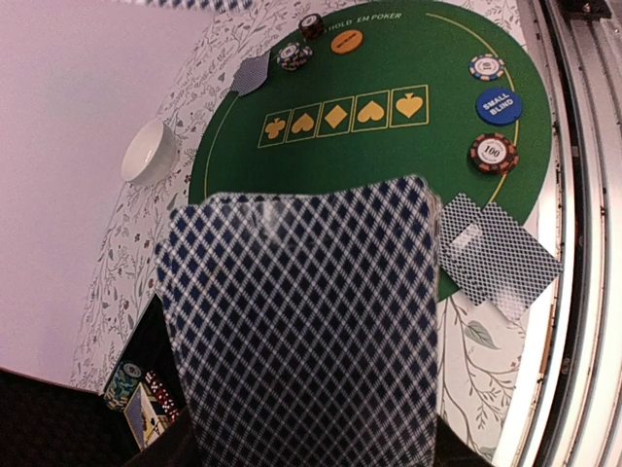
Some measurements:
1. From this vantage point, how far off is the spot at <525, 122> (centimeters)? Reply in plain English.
The depth is 25.9 cm.
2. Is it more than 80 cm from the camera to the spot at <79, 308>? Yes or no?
no
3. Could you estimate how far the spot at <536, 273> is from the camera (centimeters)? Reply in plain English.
I'd estimate 21.4 cm.
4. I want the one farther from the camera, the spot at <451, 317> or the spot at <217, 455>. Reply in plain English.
Looks like the spot at <451, 317>.
